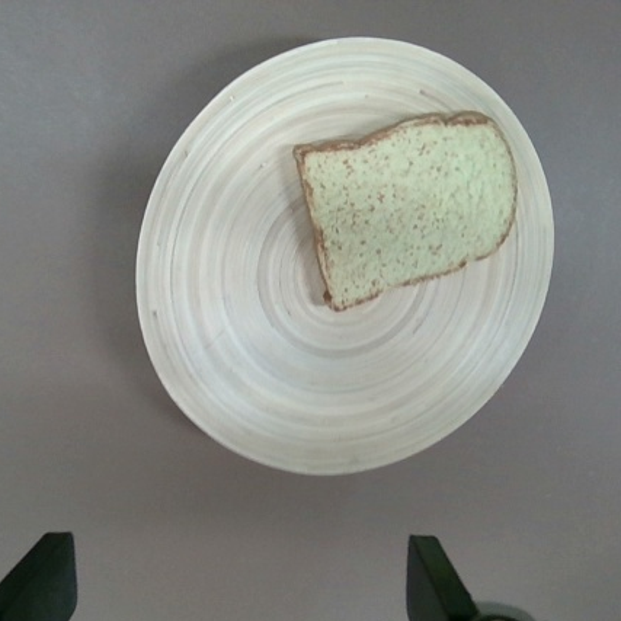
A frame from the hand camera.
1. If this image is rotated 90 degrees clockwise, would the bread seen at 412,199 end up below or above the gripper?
below
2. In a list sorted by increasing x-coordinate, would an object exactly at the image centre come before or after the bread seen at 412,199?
before
